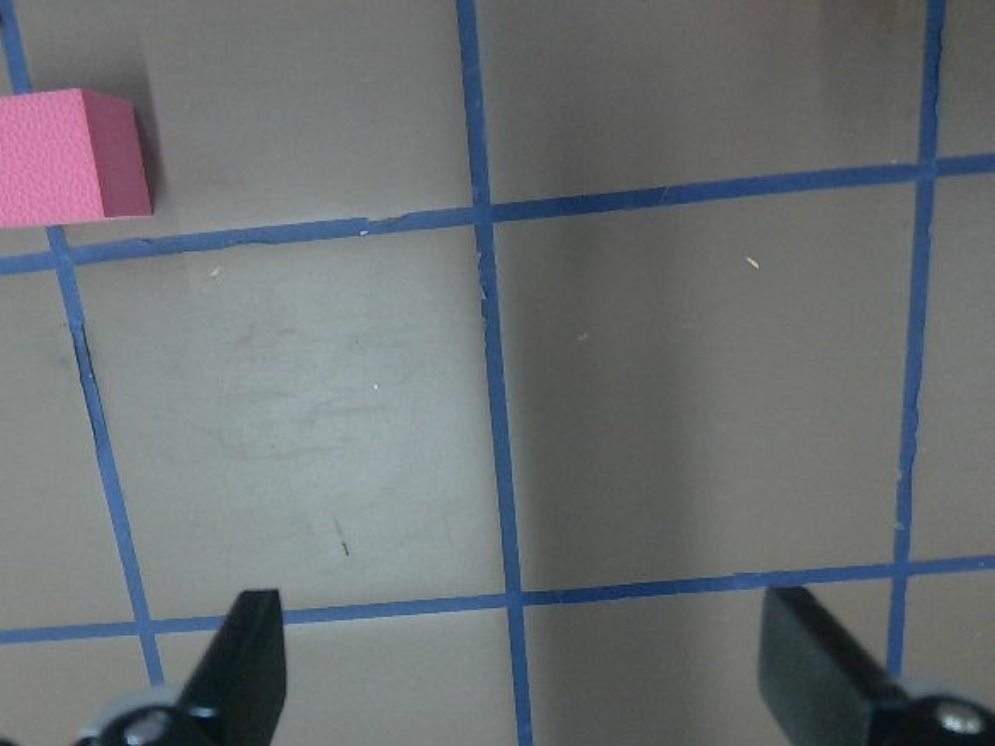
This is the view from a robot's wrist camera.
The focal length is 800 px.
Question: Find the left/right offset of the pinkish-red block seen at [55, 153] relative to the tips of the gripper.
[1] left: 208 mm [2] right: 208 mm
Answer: 1

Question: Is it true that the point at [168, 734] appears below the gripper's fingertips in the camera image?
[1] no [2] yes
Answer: 2

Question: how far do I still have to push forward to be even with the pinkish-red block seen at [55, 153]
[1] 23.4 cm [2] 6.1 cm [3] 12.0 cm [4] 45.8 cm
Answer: 1

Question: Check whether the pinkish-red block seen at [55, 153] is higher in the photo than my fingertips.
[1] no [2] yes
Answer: 2

